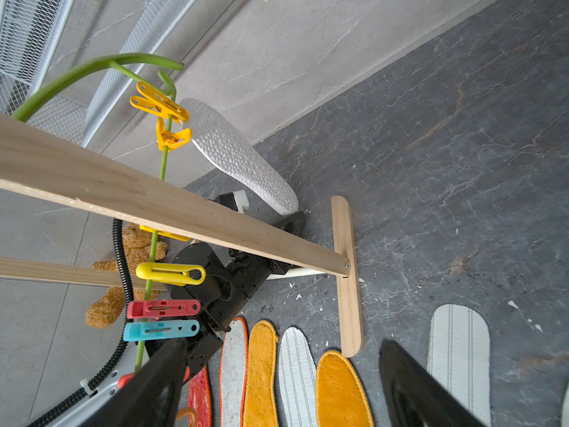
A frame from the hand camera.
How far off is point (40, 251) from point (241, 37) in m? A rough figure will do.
0.74

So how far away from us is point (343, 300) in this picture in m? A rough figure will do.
0.35

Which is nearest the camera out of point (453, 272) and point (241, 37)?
point (453, 272)

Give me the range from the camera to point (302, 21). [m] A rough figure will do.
0.39

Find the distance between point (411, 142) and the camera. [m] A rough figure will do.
0.36

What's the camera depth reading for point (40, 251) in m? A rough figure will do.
0.65

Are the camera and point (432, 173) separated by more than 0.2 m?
yes

